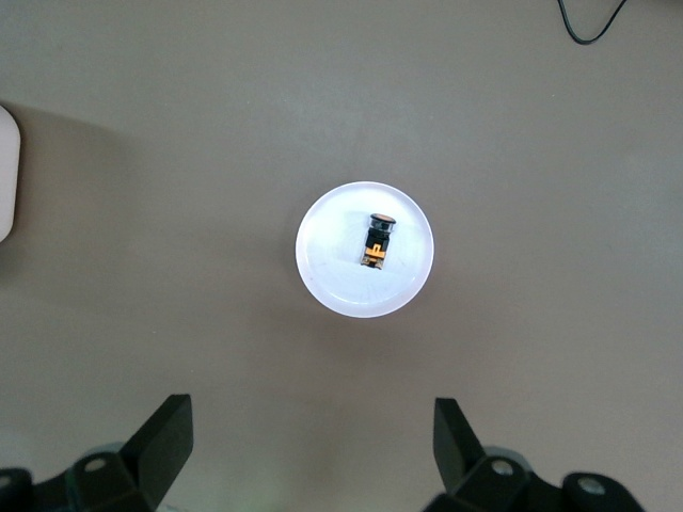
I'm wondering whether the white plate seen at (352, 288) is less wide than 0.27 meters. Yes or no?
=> Yes
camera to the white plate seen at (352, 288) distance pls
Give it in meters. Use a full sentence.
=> The white plate seen at (352, 288) is at a depth of 0.578 meters.
